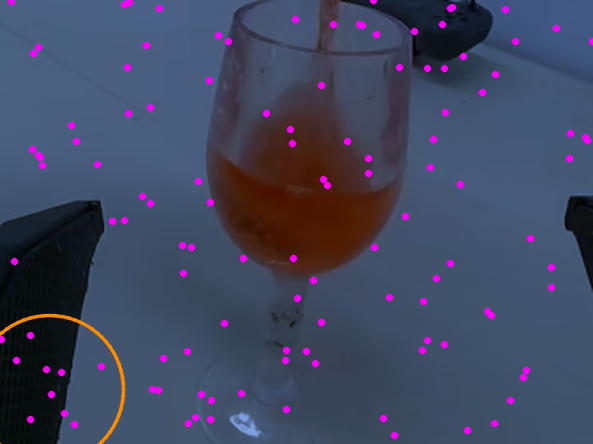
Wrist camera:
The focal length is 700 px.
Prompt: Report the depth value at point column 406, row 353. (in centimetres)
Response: 33.6 cm

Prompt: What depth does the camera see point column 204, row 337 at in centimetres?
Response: 33.0 cm

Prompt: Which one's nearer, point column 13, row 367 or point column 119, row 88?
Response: point column 13, row 367

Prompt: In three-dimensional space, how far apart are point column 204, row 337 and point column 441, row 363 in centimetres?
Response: 11.2 cm

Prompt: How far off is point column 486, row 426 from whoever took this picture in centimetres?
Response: 30.6 cm

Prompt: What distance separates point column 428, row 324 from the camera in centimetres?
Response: 35.4 cm

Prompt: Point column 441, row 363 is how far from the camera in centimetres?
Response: 33.3 cm

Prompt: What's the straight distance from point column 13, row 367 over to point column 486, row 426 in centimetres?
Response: 26.8 cm

